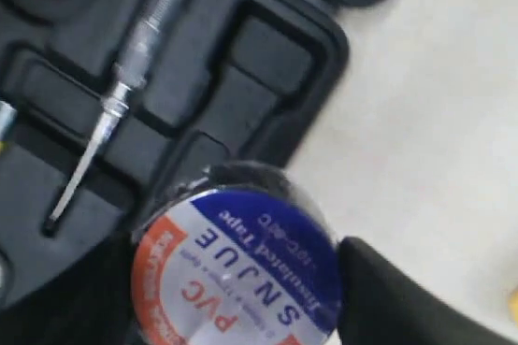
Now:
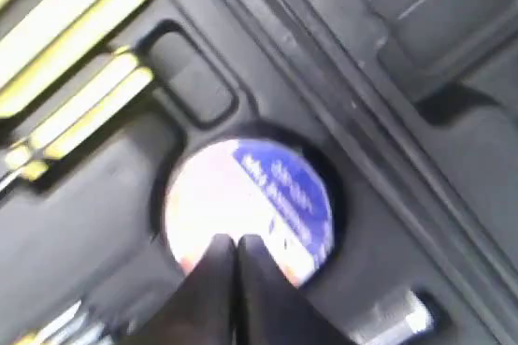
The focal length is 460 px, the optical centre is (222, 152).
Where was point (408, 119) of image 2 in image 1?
out of view
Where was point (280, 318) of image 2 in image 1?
on the gripper
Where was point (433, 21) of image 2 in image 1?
out of view
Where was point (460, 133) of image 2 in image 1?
out of view
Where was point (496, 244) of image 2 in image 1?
out of view
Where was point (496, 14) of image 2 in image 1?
out of view
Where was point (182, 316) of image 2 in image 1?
on the gripper
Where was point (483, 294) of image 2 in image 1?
out of view
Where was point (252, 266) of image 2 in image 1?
on the gripper
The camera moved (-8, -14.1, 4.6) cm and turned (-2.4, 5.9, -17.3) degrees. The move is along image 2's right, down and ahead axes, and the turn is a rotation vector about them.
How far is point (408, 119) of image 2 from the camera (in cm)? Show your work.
Match in image 1: out of view, so can't triangulate
Depth ≈ 12.9 cm
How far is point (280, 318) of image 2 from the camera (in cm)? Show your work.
Match in image 1: it moves with the camera, so can't triangulate
Depth ≈ 7.7 cm
